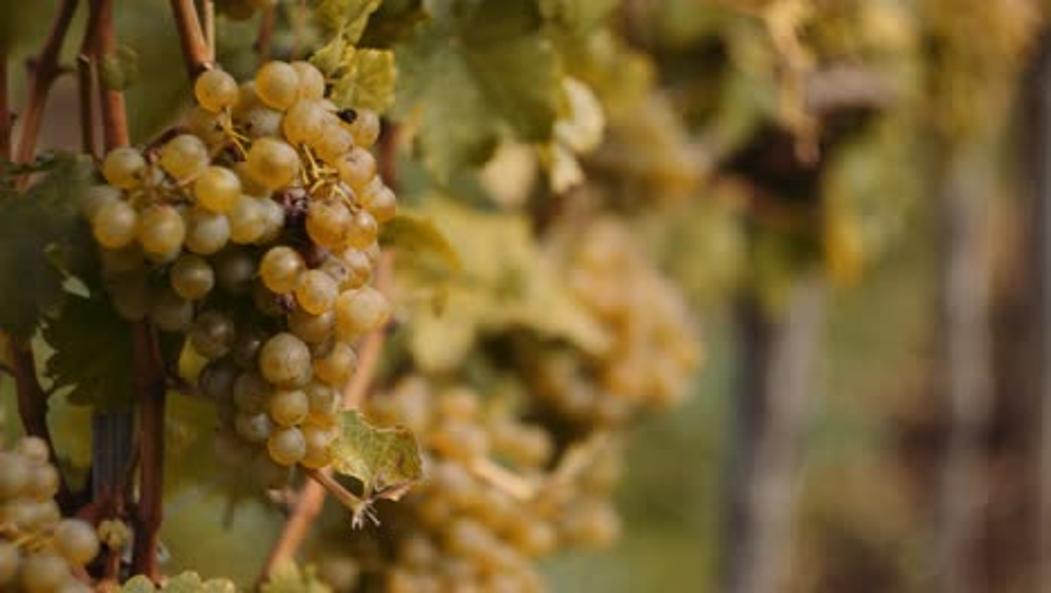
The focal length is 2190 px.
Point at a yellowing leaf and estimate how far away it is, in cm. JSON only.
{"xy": [376, 457], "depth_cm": 67.0}
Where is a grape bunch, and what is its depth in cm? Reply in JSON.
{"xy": [254, 250], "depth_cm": 65.0}
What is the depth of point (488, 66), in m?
0.834
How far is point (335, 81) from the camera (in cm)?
67.9
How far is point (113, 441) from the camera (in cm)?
69.3
